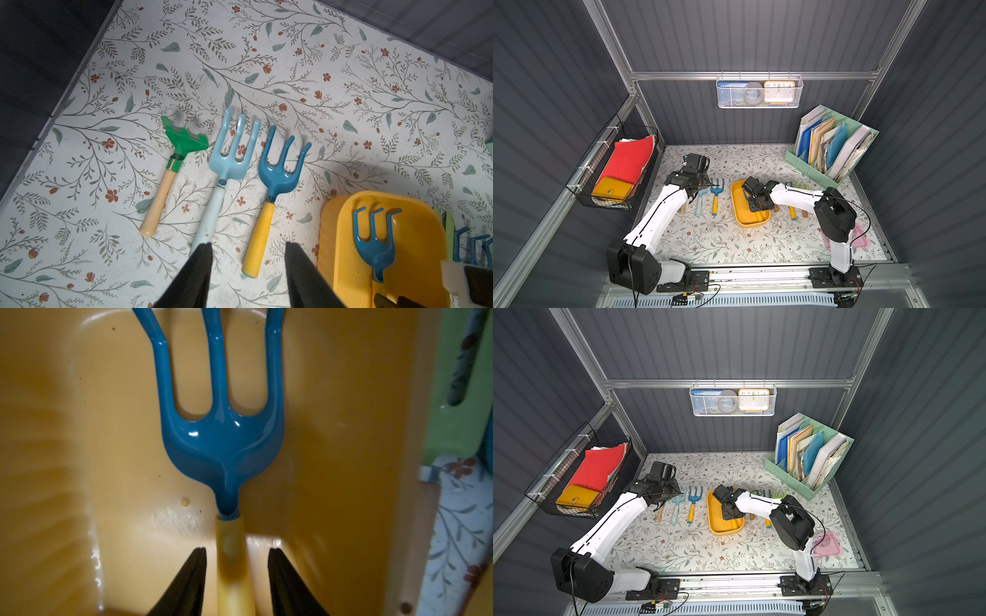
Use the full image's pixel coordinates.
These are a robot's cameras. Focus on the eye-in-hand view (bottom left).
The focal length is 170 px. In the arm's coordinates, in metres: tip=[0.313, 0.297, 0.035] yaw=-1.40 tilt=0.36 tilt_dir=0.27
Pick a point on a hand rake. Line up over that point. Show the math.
Hand rake: at (223, 441)
Spot straight below the gripper: (240, 555)
Offset right in the picture: about -0.012 m
Offset up in the picture: about 0.059 m
Picture right, in the arm's axes = (cos(yaw), sin(yaw)) = (cos(-1.40), sin(-1.40)) = (0.170, -0.985)
Picture up, in the arm's axes = (-sin(yaw), cos(yaw)) = (0.985, 0.170)
Move = offset right * picture right + offset up * picture up = -0.012 * (0.170, -0.985) + 0.059 * (0.985, 0.170) = (0.056, 0.022) m
Goal = tip + move = (0.313, 0.297) + (0.056, 0.022) = (0.369, 0.319) m
Distance to move = sqrt(0.056^2 + 0.022^2) = 0.060 m
Already lined up (within 0.02 m)? 0.060 >= 0.02, so no
